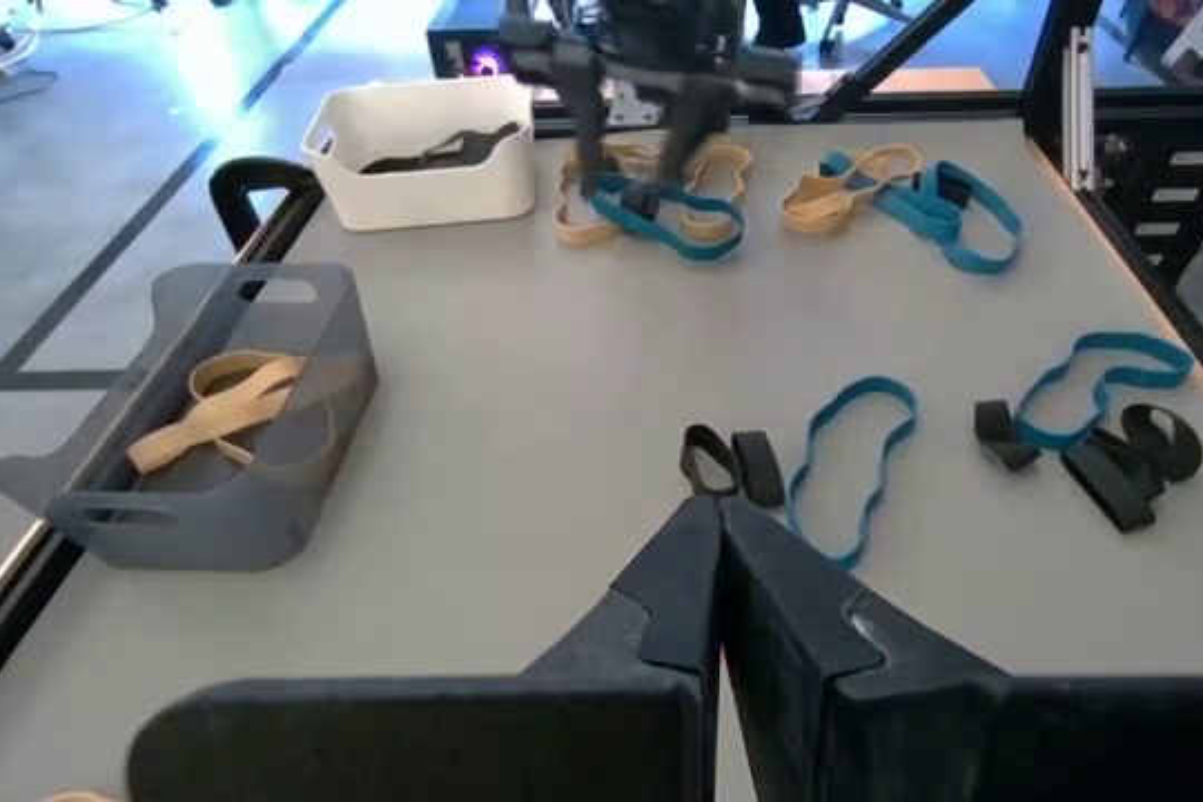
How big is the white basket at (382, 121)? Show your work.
Real size ≈ 18.7 cm
Endpoints: (309, 162), (531, 145)
Size in the image = sqrt((531 - 309)^2 + (162 - 145)^2) = 223 px
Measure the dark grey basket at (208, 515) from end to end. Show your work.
Real size ≈ 21.2 cm
Endpoints: (101, 558), (350, 279)
Size in the image = sqrt((350 - 101)^2 + (558 - 279)^2) = 374 px
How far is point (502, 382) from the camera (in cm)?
50.7
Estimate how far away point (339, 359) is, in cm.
45.2
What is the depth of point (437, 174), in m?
0.619
